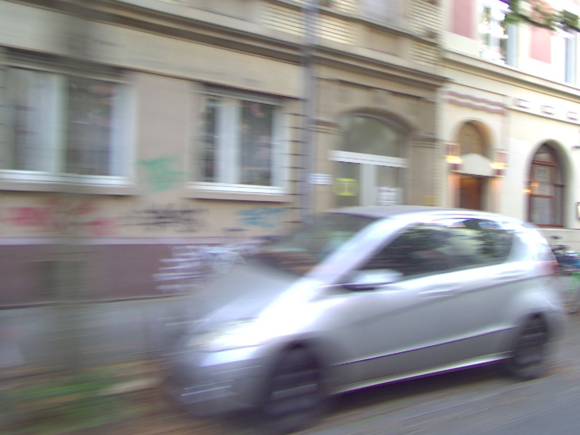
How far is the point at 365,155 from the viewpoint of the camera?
9.49 metres

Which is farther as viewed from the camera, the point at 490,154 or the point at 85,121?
the point at 490,154

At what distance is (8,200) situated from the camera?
6.42 metres

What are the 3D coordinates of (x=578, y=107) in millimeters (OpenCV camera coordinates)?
(8414, -3077, 12724)

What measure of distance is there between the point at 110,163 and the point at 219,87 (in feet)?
7.20

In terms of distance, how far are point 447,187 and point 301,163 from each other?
397 cm

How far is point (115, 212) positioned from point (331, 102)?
171 inches

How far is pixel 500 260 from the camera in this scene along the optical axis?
418cm

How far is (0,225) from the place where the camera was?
6.38m

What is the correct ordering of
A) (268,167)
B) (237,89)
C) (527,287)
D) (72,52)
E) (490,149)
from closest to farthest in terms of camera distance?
(72,52) < (527,287) < (237,89) < (268,167) < (490,149)

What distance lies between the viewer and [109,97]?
7.49 meters

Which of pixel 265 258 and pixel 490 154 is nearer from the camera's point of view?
pixel 265 258

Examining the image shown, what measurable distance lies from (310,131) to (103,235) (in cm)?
392

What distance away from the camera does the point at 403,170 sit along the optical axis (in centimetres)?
993

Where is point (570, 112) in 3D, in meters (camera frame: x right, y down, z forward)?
(7.99, -2.86, 12.45)

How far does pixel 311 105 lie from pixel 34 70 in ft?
14.7

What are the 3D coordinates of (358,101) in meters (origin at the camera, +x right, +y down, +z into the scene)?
(1.38, -2.25, 9.03)

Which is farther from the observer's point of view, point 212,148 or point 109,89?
point 212,148

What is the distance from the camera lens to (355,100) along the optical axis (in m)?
8.98

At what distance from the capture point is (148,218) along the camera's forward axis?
7285 millimetres

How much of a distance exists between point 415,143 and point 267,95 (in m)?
3.47

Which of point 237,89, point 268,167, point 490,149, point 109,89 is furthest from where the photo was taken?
point 490,149

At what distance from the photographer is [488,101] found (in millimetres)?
11008
